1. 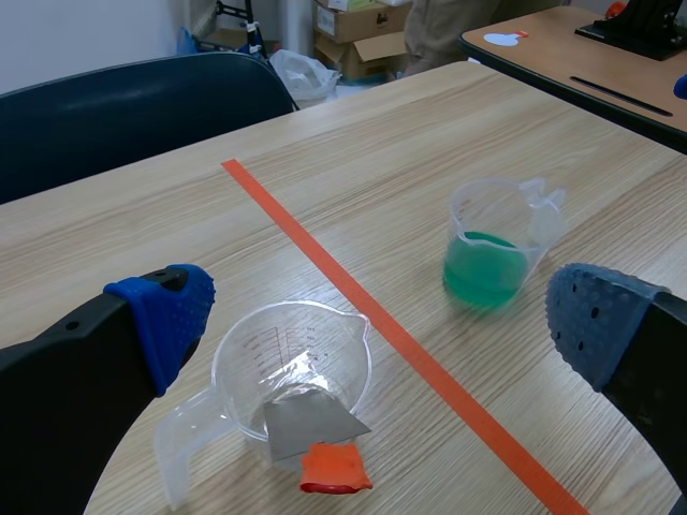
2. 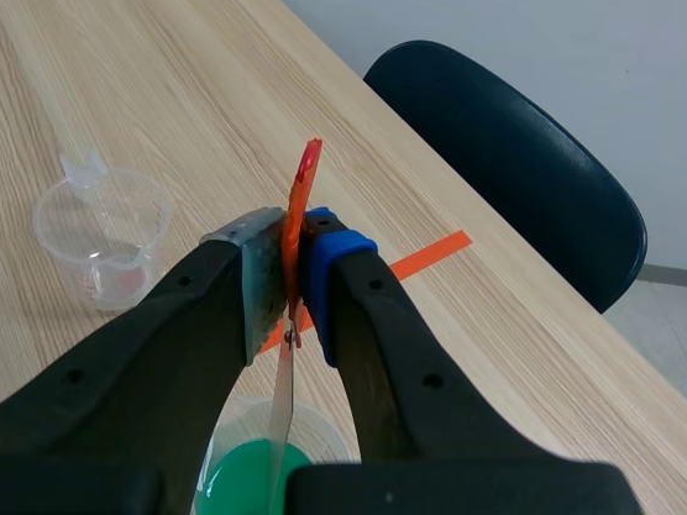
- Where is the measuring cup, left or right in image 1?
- Right.
